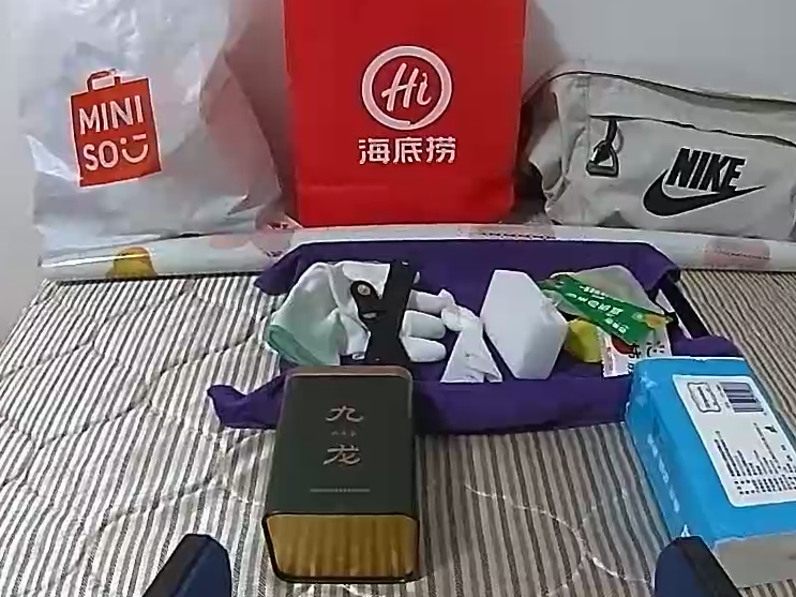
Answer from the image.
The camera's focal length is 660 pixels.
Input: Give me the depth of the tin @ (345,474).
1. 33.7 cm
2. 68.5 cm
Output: 1
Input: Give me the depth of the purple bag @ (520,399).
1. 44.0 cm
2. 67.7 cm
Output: 1
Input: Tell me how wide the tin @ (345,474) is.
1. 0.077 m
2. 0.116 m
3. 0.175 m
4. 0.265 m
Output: 1
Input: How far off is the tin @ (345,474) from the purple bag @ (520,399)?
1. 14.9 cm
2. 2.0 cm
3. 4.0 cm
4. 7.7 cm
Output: 1
